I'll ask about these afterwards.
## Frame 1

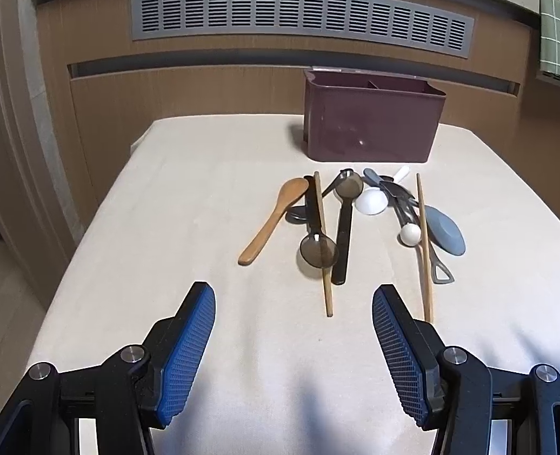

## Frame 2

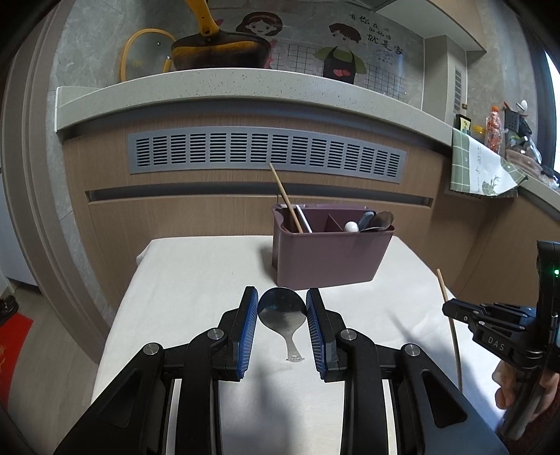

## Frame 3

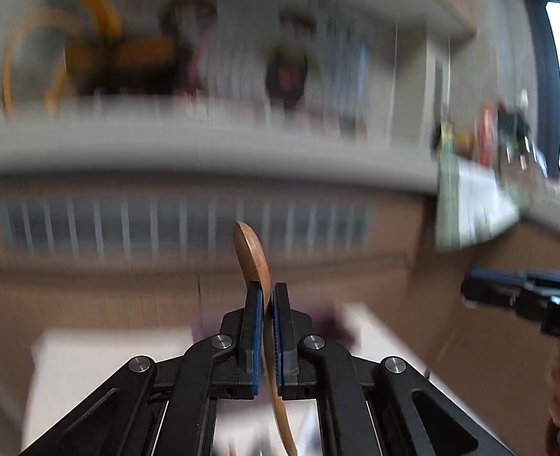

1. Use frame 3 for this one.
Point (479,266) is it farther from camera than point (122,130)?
yep
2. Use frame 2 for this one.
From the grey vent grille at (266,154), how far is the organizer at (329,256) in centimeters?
21.5
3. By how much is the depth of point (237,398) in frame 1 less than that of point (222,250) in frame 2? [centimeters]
20.7
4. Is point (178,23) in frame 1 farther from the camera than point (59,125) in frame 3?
yep
